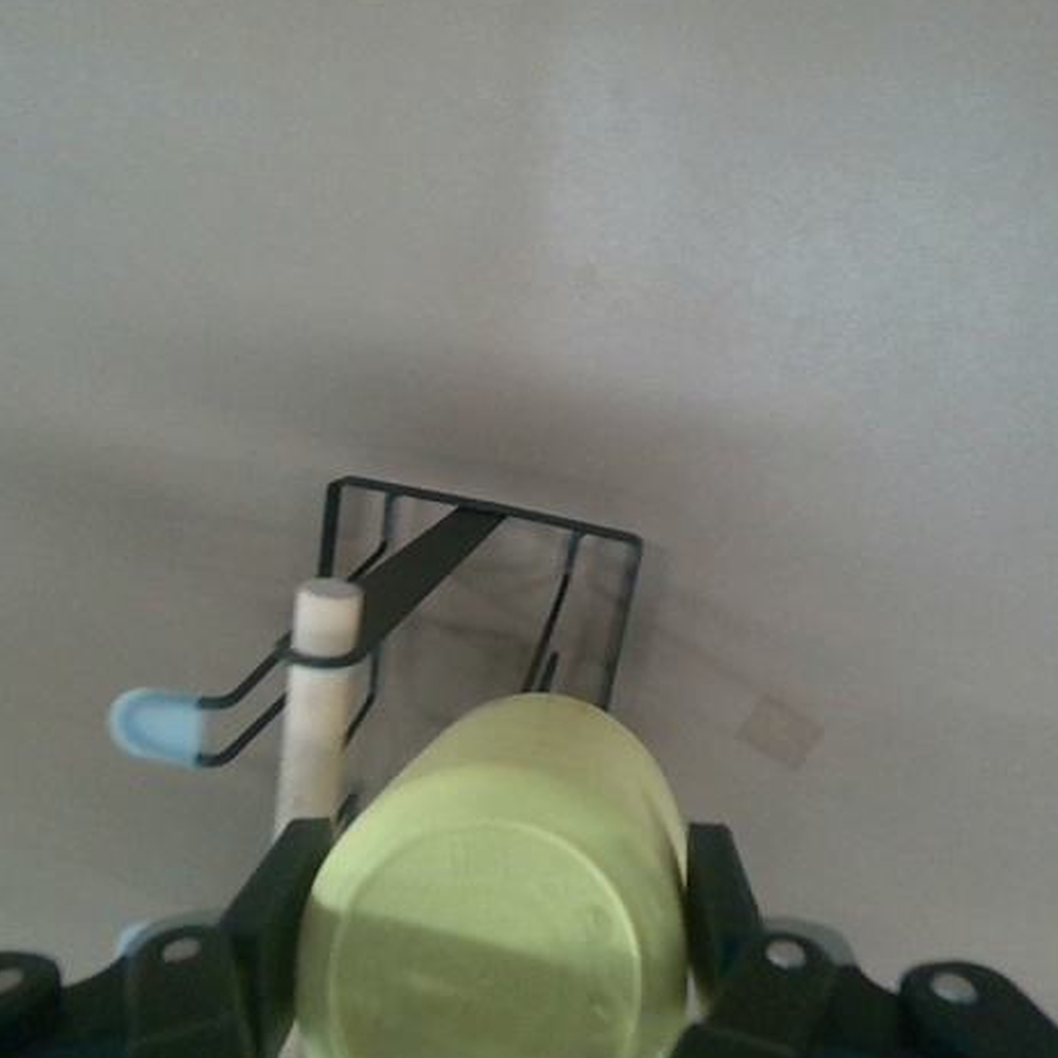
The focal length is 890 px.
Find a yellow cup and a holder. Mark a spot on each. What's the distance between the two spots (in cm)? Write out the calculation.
Yellow cup: pixel (500, 894), depth ≈ 12.4 cm
Holder: pixel (436, 564), depth ≈ 27.8 cm
Offset in the image plane ≈ 5.3 cm
Depth offset = 27.8 - 12.4 = 15.4 cm
Distance = sqrt(offset in the image plane^2 + depth offset^2) = sqrt(5.3^2 + 15.4^2) = 16.3 cm
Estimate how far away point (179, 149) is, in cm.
35.0
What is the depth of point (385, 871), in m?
0.125
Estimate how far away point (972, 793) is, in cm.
36.3
